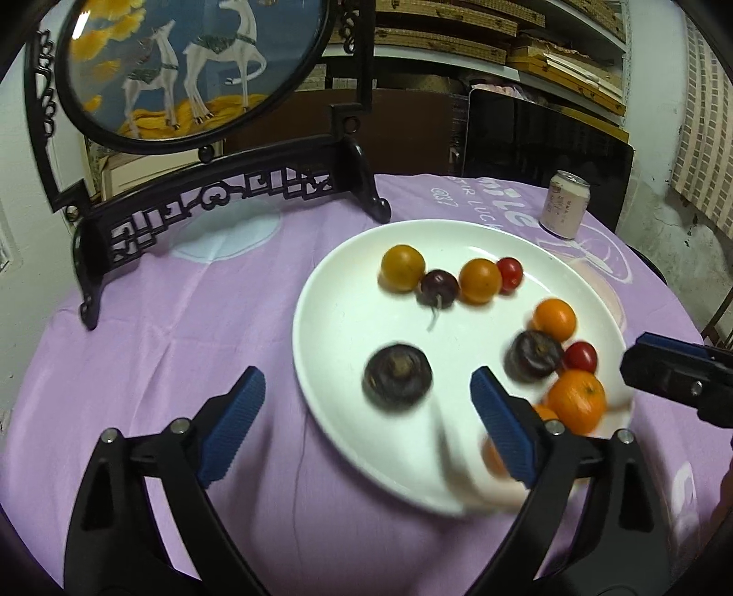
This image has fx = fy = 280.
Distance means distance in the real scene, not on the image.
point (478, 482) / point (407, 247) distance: 17.2 cm
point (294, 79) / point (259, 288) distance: 22.8 cm
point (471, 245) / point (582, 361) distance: 15.8 cm
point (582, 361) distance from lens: 14.9 cm
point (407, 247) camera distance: 21.8 cm
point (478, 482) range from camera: 11.7 cm
